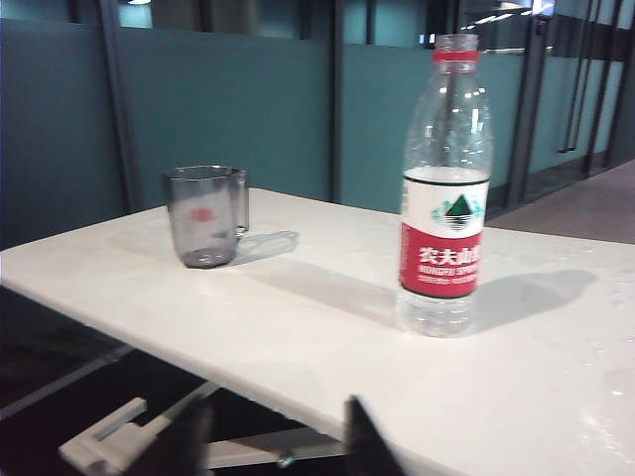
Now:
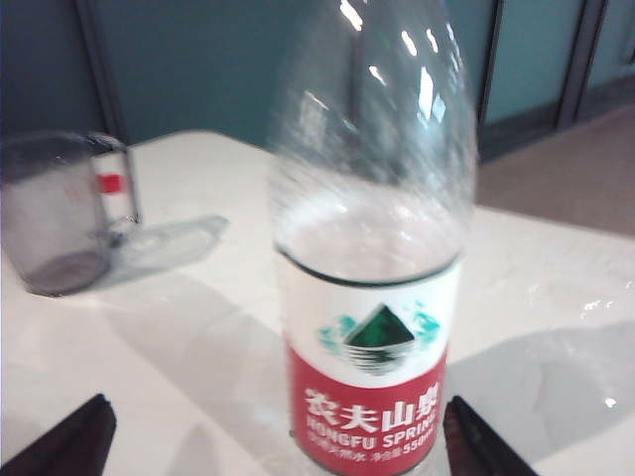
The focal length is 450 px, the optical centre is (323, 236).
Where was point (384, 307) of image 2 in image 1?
[462, 195]
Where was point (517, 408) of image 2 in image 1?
[511, 301]
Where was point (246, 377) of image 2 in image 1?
[352, 295]
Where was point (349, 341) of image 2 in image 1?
[446, 213]
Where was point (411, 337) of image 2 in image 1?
[471, 212]
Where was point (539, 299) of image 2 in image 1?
[515, 263]
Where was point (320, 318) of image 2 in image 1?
[432, 205]
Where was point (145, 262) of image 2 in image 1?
[254, 253]
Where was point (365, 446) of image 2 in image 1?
[449, 274]
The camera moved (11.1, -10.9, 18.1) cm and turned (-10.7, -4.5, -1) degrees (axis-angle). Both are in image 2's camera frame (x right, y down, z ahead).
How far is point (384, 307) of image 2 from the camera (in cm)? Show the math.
Same point in image 1: (462, 195)
Lens distortion: small
Without the rotation = (462, 195) rotated by (10.7, 4.5, 1) degrees = (509, 108)
Shift in y = 108 - 307 = -199 px
Pixels from centre = 108 - 236 = -128 px
Depth = (focal length * move down - pixels from centre * move ahead) / shift = (450 * (-10.9) - (-128) * 18.1) / (-199) = (-4905 - (-2316.8)) / (-199) = -2588.2 / (-199) = 13.0 cm
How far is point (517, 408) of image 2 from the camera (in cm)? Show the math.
Same point in image 1: (511, 301)
Lens distortion: small
Without the rotation = (511, 301) rotated by (10.7, 4.5, 1) degrees = (551, 221)
Shift in y = 221 - 408 = -187 px
Pixels from centre = 221 - 236 = -15 px
Depth = (focal length * move down - pixels from centre * move ahead) / shift = (450 * (-10.9) - (-15) * 18.1) / (-187) = (-4905 - (-271.5)) / (-187) = -4633.5 / (-187) = 24.8 cm
